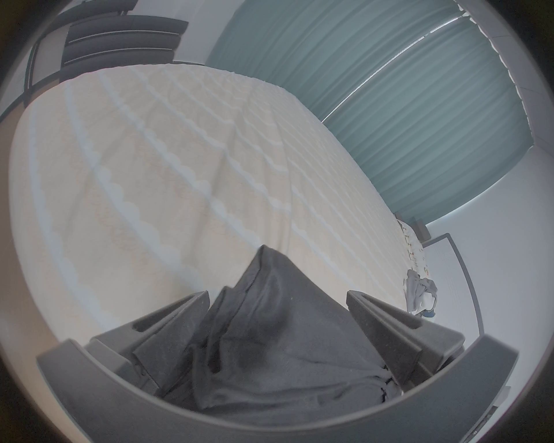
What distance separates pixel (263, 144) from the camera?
about 29.1cm
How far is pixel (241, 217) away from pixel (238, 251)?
about 4.4cm
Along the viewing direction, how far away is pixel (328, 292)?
about 21.7cm
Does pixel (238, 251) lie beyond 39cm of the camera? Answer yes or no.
no
